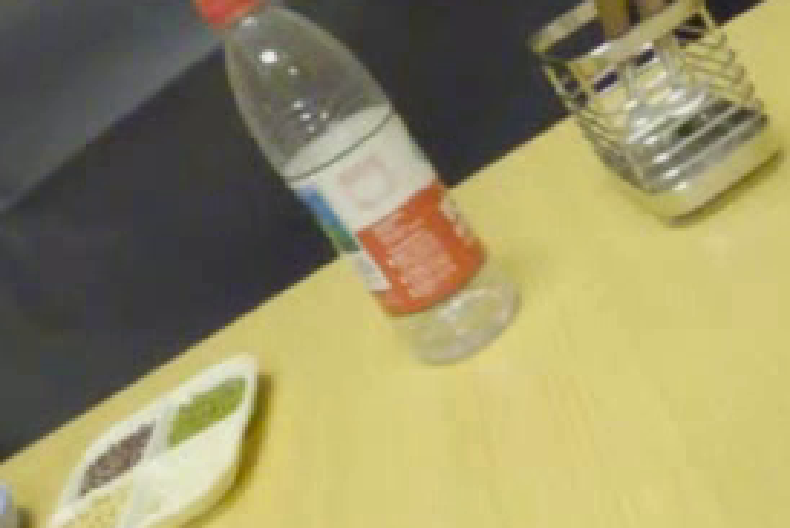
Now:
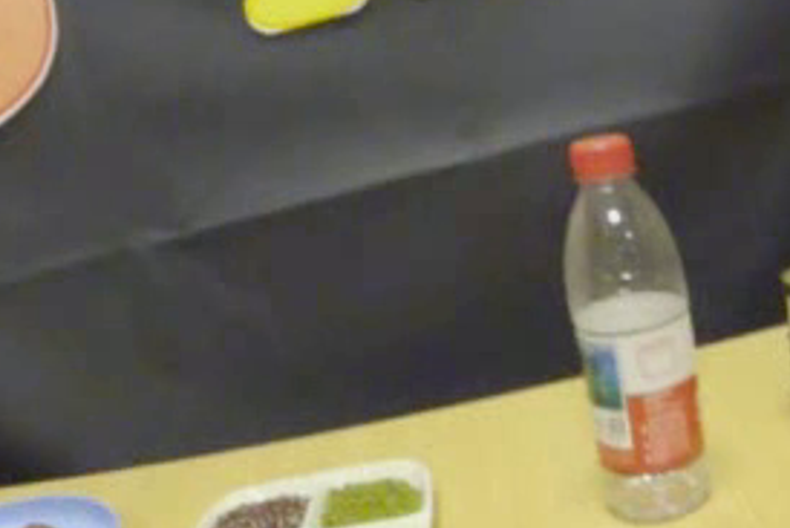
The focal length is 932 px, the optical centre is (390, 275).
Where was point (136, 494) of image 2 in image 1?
[36, 464]
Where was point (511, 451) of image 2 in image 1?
[332, 316]
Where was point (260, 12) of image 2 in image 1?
out of view
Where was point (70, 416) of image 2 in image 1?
out of view
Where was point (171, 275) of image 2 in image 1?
[24, 238]
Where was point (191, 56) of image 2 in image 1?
out of view
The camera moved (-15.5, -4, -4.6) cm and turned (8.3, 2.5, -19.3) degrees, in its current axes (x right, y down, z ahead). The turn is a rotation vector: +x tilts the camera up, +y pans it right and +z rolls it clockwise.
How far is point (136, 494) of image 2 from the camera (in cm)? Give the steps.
Same point in image 1: (36, 464)
Lens distortion: too large to triangulate
Depth by eye ≈ 68.9 cm
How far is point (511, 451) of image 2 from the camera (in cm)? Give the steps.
Same point in image 1: (332, 316)
Lens distortion: too large to triangulate
Depth by eye ≈ 61.8 cm
